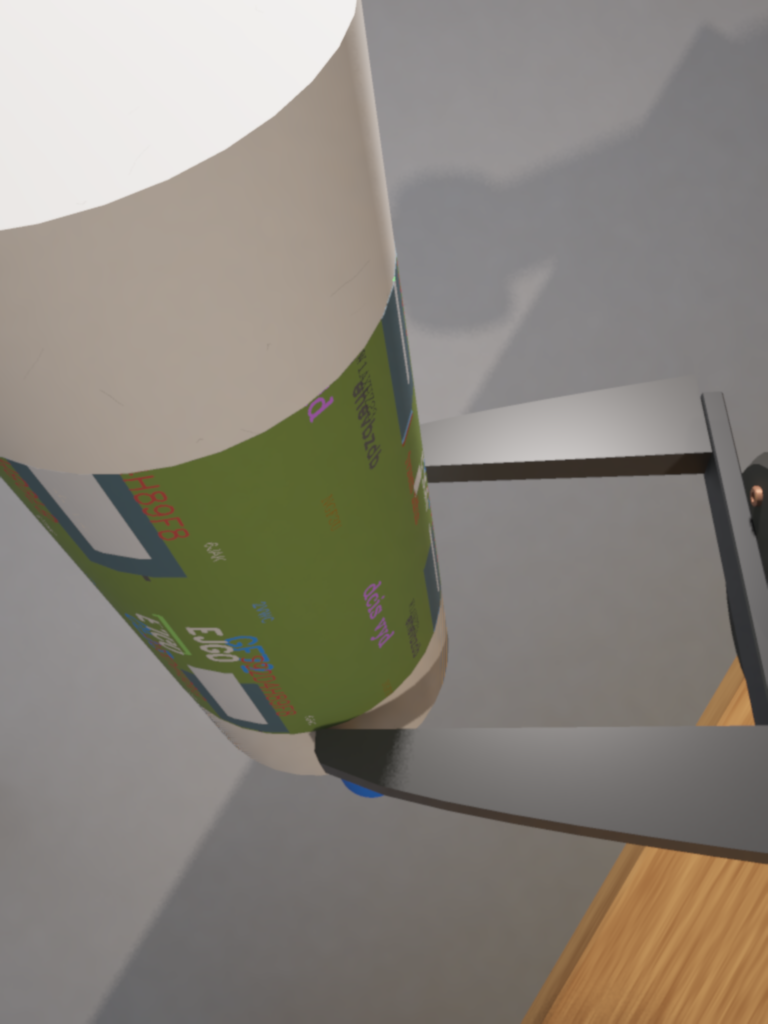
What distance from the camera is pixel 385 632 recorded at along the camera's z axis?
185mm

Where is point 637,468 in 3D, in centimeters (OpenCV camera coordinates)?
(7.1, -1.2, 23.9)

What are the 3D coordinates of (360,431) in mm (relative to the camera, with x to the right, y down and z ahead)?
(-4, -13, 133)

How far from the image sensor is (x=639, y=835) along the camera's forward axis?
182 mm

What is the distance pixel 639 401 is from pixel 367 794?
192 mm

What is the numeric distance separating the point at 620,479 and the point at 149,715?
86.7 centimetres

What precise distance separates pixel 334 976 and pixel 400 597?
1393mm

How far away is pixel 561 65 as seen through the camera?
145.0cm

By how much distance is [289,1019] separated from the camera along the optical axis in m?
1.363

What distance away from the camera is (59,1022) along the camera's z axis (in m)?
1.366

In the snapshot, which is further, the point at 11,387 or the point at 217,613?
the point at 217,613

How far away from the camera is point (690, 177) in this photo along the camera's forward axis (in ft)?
4.715

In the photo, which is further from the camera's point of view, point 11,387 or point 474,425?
point 474,425

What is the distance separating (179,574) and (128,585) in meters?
0.013

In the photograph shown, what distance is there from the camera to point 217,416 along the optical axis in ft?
0.362

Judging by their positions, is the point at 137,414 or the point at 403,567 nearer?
the point at 137,414

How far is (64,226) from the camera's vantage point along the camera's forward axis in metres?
0.083
